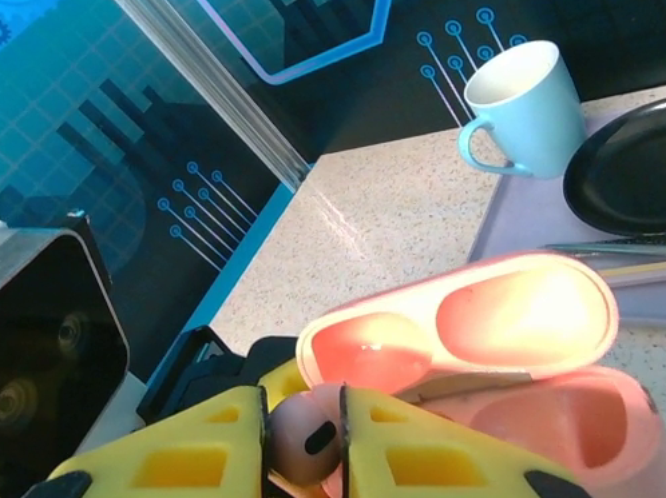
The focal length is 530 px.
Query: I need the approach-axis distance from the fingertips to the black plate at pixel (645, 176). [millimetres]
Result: Roughly 312 millimetres ahead of the tips.
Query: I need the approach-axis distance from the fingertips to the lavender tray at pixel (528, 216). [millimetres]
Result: Roughly 353 millimetres ahead of the tips.
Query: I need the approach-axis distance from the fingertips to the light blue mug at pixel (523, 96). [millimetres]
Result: Roughly 354 millimetres ahead of the tips.
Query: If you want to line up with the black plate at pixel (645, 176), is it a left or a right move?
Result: Right for the black plate at pixel (645, 176).
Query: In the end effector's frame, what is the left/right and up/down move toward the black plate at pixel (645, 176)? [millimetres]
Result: It's 268 millimetres right and 74 millimetres down in the gripper's frame.
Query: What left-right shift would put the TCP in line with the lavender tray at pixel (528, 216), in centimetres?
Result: Approximately 20.3 centimetres right.
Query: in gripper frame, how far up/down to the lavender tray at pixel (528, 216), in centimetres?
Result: Go 12.9 centimetres down.
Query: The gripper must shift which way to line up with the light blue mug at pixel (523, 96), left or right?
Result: Right, as far as I can tell.
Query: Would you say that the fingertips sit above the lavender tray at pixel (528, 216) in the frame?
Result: No.
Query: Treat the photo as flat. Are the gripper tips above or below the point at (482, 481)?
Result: The gripper tips appear above the point at (482, 481) in the photo.
